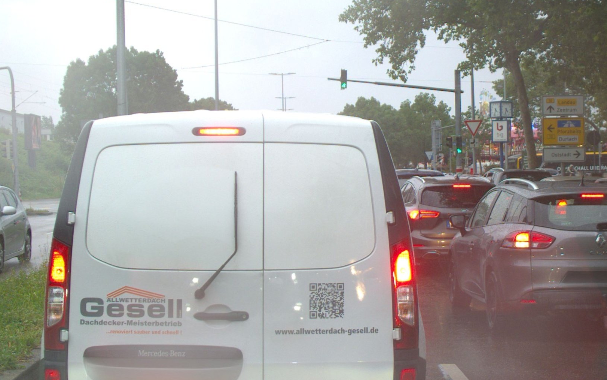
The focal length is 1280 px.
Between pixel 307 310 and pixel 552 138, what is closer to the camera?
pixel 307 310

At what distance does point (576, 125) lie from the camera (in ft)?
143

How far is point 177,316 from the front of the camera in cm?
549

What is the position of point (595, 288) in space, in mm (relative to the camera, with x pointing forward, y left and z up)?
(11230, -2553, -856)

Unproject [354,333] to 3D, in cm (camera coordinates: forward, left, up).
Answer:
(551, -22, -61)

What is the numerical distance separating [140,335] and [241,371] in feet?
1.52

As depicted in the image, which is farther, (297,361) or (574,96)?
(574,96)

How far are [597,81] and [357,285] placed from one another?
1816 inches

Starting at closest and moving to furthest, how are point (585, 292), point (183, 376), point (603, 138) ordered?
1. point (183, 376)
2. point (585, 292)
3. point (603, 138)

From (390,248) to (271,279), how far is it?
53 centimetres

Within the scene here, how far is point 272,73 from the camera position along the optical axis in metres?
5.47

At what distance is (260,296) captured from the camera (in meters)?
5.50

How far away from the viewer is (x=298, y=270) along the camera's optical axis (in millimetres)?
5501

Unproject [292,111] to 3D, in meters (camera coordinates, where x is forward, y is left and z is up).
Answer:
(5.55, 0.05, 0.34)

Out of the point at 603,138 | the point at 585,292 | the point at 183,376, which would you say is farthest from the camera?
the point at 603,138

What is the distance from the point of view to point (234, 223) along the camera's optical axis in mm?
5498

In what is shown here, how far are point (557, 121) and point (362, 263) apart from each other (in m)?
39.0

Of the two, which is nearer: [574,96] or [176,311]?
[176,311]

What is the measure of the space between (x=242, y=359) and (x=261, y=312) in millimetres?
213

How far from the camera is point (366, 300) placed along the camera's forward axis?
18.1ft

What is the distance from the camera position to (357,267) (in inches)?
217

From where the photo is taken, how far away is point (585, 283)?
11.3 m

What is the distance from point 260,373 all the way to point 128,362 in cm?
57
